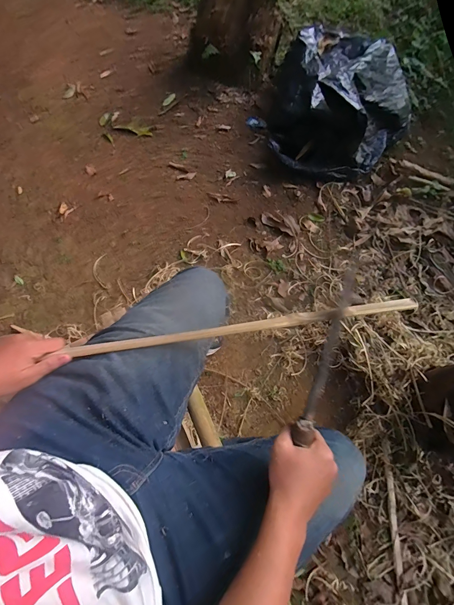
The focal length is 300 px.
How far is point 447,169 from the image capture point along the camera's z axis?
147.7 centimetres

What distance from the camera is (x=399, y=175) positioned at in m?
1.398

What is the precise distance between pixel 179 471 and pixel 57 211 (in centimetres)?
128.3

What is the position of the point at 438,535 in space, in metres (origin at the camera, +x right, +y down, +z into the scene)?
(0.622, 0.685, 0.890)

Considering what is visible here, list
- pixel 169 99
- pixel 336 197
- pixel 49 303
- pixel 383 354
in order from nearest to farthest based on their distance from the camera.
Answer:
pixel 383 354, pixel 49 303, pixel 336 197, pixel 169 99

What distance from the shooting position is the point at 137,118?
158.8cm

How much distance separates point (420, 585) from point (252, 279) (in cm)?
104.2

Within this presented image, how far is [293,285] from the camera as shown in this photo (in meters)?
1.184

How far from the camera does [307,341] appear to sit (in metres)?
1.078

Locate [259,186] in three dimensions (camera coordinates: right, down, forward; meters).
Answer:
(0.150, -0.537, 1.401)

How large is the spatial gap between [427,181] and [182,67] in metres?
1.369

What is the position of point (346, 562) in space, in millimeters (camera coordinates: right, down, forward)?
(345, 750, 871)

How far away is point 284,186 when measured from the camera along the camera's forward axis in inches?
55.33

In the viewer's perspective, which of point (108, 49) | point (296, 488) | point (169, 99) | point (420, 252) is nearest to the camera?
point (296, 488)

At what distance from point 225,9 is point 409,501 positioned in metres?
2.130

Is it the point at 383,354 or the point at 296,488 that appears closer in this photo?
the point at 296,488

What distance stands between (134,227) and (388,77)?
50.82 inches

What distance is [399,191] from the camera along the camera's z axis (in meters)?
1.367

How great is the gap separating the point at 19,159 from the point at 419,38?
7.350 ft

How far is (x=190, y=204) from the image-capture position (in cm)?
135.7

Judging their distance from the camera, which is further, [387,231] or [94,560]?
[387,231]

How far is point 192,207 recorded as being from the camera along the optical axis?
1348 millimetres
